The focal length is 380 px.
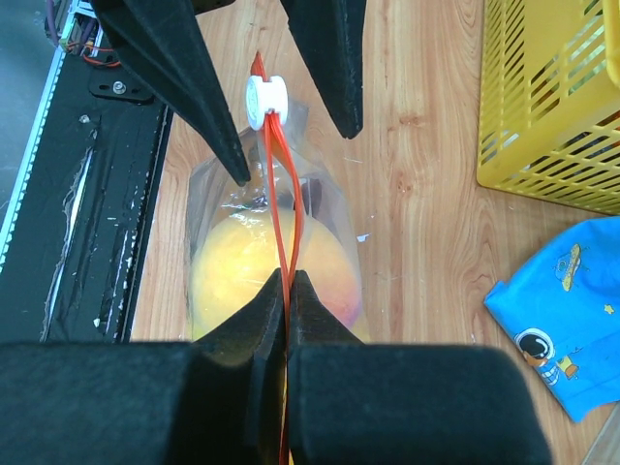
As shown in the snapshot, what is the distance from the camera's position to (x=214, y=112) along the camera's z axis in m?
0.132

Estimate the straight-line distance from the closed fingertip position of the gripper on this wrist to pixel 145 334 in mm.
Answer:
276

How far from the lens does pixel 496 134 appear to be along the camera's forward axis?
412mm

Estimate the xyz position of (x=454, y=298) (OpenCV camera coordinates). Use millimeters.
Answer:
(163, 76, 414)

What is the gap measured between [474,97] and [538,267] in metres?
0.236

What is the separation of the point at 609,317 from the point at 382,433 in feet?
1.706

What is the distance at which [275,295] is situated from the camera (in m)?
0.112

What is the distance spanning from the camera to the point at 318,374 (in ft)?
0.104

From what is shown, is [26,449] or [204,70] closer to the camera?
[26,449]

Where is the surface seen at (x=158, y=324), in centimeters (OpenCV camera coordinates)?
(-14.6, 9.3, 36.9)

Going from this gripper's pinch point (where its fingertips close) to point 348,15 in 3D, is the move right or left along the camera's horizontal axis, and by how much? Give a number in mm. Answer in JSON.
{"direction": "right", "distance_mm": 22}

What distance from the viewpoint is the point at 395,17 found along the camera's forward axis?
51.2cm

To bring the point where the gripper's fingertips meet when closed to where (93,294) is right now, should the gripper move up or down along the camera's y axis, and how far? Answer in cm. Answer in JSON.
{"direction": "down", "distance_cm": 4.4}

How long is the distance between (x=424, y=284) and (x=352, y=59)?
0.316m

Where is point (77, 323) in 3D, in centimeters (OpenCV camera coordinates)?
(-22.1, 9.0, 35.9)

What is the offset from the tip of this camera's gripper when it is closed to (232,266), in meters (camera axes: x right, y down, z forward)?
(-0.026, -0.003, 0.017)

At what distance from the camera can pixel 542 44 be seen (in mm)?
347

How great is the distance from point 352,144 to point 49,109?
0.341 m

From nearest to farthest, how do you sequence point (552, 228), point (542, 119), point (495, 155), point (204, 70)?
point (204, 70), point (542, 119), point (495, 155), point (552, 228)

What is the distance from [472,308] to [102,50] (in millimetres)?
516

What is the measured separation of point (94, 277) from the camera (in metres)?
0.373

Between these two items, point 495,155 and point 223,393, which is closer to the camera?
point 223,393

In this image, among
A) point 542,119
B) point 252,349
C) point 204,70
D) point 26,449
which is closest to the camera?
point 26,449

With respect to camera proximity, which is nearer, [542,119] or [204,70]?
[204,70]

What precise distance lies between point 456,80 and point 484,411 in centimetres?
54.4

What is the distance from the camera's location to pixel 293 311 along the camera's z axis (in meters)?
0.100

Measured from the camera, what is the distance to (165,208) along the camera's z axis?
401mm
